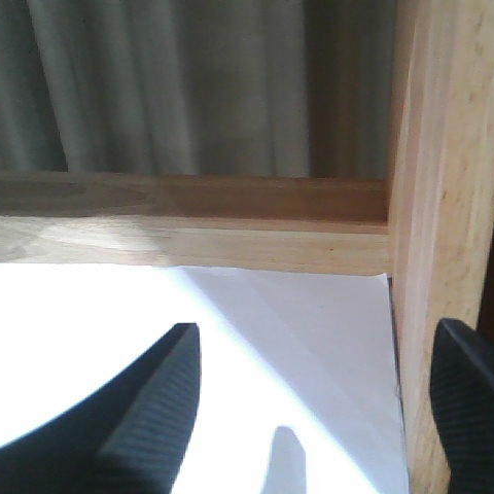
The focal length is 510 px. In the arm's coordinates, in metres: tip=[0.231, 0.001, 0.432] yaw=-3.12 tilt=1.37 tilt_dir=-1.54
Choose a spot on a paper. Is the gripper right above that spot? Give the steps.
Paper: at (300, 414)
Where the gripper would land: below the picture
Gap right in the picture: about -0.006 m
Gap up in the picture: about 0.063 m
Picture right, in the arm's axes = (cos(yaw), sin(yaw)) = (cos(-3.12), sin(-3.12)) = (-1.000, -0.022)
Picture up, in the arm's axes = (-sin(yaw), cos(yaw)) = (0.022, -1.000)
Move = gap right * picture right + gap up * picture up = -0.006 * (-1.000, -0.022) + 0.063 * (0.022, -1.000) = (0.007, -0.063) m
Target = tip + move = (0.231, 0.001) + (0.007, -0.063) = (0.238, -0.062) m
Distance to move = sqrt(0.007^2 + (-0.063)^2) = 0.063 m
Lined up (within 0.02 m)? 0.063 >= 0.02, so no
